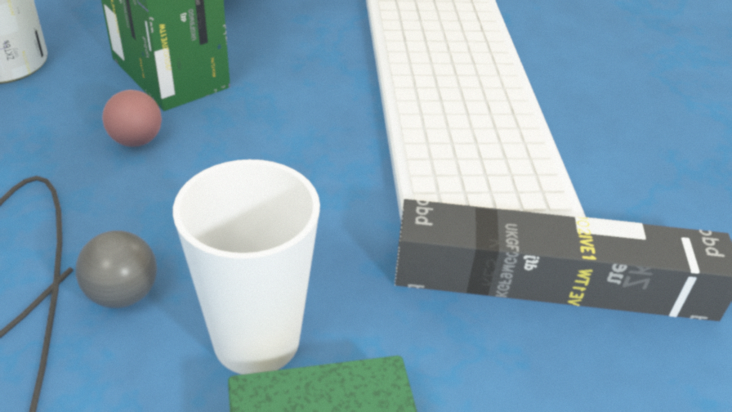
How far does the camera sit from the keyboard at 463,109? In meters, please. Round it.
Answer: 0.61 m.
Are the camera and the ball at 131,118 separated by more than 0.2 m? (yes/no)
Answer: yes
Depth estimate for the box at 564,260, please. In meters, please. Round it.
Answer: Depth: 0.46 m.
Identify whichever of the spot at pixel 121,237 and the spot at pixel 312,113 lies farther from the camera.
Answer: The spot at pixel 312,113 is the more distant one.
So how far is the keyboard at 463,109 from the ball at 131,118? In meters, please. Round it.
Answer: Straight line: 0.26 m.
